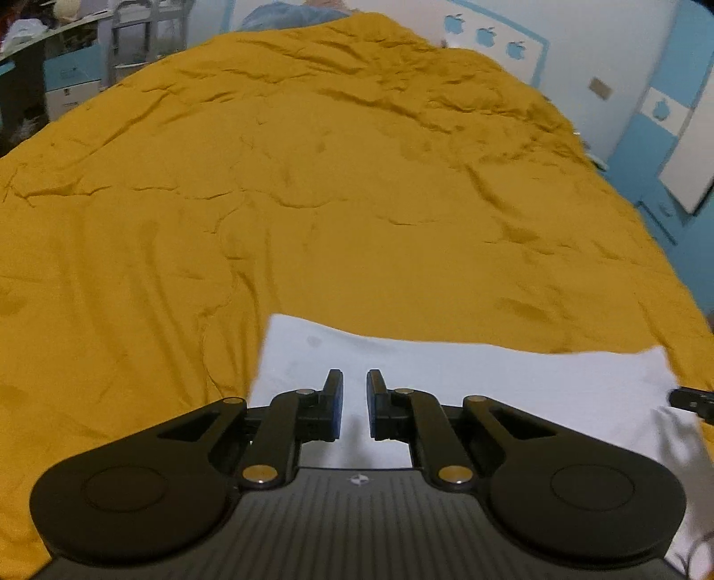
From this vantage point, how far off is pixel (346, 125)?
51.9 cm
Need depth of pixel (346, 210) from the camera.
33.2 cm
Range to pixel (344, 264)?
27.9 cm
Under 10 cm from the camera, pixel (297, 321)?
No
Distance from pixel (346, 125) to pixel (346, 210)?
27.9 cm
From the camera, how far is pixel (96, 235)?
22.3 cm
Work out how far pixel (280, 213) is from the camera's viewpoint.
30.2 cm
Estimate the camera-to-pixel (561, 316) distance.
30.7 cm
